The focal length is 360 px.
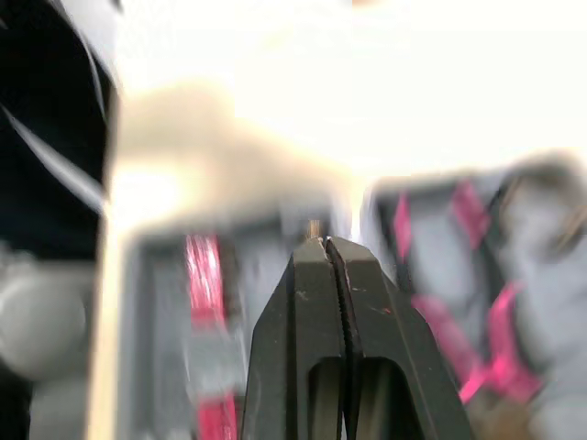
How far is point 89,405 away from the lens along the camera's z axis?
0.609ft

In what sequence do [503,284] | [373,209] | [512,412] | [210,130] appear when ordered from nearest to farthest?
1. [512,412]
2. [503,284]
3. [373,209]
4. [210,130]

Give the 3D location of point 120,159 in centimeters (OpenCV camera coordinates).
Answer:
(-12.7, -4.3, 25.4)

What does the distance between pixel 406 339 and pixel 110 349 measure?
18.7cm

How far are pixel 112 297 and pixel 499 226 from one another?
220mm

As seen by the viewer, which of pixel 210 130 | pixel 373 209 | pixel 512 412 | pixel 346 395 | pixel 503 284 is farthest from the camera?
pixel 210 130

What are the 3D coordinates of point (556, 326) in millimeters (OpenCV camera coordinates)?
(121, 50, 167)

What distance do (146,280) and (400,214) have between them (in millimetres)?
146

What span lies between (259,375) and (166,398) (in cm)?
14.6

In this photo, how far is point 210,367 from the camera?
0.17 meters

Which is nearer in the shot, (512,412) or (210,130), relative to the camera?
(512,412)

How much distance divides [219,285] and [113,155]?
0.459ft

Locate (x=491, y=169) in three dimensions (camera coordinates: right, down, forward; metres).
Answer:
(0.114, -0.031, 0.211)

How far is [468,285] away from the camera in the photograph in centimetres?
17.9

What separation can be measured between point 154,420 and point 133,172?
0.16 m

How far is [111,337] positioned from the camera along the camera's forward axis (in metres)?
0.20

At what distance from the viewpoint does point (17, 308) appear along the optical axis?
31.4 centimetres

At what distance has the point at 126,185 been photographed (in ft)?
0.80

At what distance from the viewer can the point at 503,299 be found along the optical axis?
17.5 centimetres

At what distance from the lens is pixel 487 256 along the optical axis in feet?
0.60

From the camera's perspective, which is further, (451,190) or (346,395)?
(451,190)

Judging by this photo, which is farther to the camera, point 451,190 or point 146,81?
point 146,81

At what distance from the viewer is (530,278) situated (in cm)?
17.8
